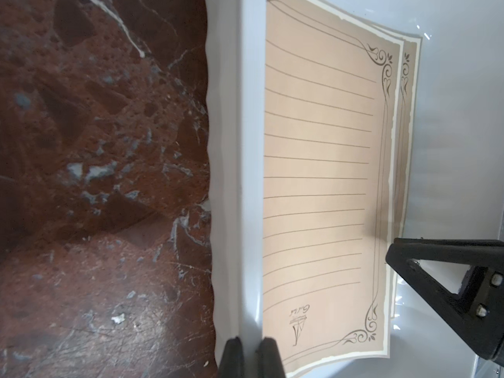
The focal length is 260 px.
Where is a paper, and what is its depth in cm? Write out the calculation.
Pixel: (337, 108)
Opposite edges: (335, 360), (343, 13)
Apparent span = √((343 − 335)² + (360 − 13)²) = 347 px
Physical span ≈ 25.7 cm
Depth = focal length × physical span / apparent span = 260 × 25.7 / 347 = 19.3 cm
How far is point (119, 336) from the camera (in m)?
0.136
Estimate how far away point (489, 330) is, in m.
0.159
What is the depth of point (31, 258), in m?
0.112
